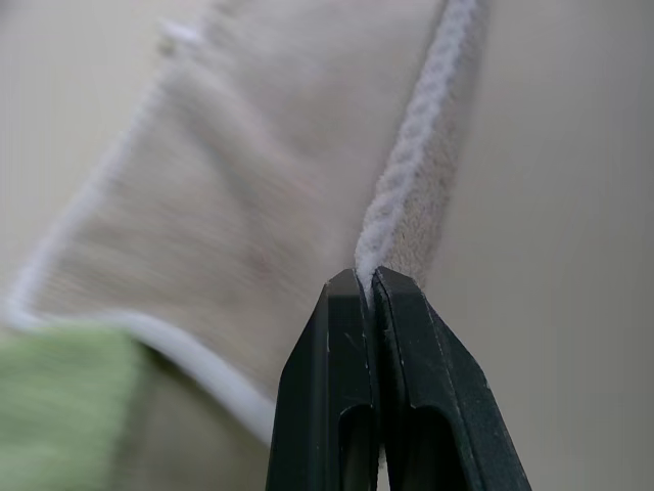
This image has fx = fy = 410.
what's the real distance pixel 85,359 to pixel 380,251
Roughly 10.2 cm in a straight line.
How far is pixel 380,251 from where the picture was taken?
Roughly 9.8 cm.
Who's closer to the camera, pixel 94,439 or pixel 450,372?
It's pixel 450,372.
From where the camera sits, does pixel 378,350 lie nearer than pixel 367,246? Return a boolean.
true
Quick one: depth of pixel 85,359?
The camera is 12.8 cm from pixel 85,359.
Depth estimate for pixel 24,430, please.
It's about 11.9 cm away.
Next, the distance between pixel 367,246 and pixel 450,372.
Roughly 4.2 cm.
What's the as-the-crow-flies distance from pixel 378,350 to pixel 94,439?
It's about 10.0 cm.
